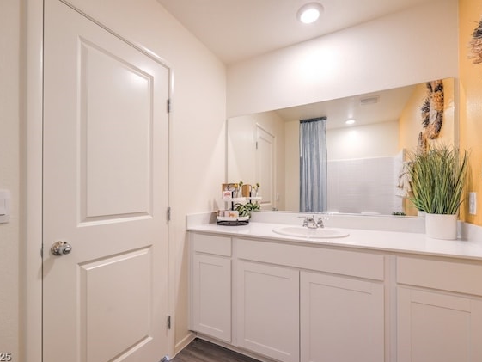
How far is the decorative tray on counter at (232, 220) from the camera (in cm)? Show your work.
Edge pixels: (216, 221), (249, 220)
Actual span: about 29.1 cm
Span in the image = sqrt((249 - 216)^2 + (221 - 220)^2) = 33 px
Focal length: about 230 px
Distance from the camera = focal length * actual span / span in the image = 230 * 29.1 / 33 = 202.8 cm
